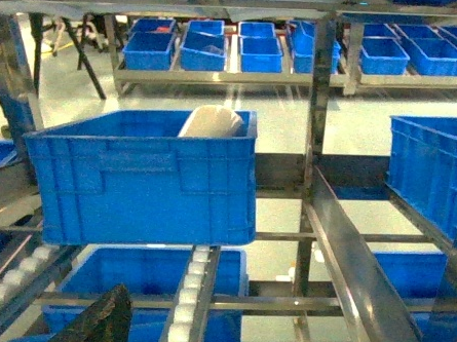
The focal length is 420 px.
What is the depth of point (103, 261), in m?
1.110
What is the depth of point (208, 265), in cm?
59.3
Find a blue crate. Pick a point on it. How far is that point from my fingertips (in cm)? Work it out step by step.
Where the fingertips would meet: at (305, 299), depth: about 10.0 cm
Blue crate: at (143, 185), depth: about 58.8 cm
Forward = object depth - fingertip depth = 58.8 - 10.0 = 48.8 cm
Right of the fingertips: about -18.7 cm
Down from the fingertips: about -5.1 cm
Straight-line distance = sqrt(forward^2 + right^2 + down^2) = sqrt(48.8^2 + (-18.7)^2 + (-5.1)^2) = 52.5 cm
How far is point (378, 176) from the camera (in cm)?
101.5
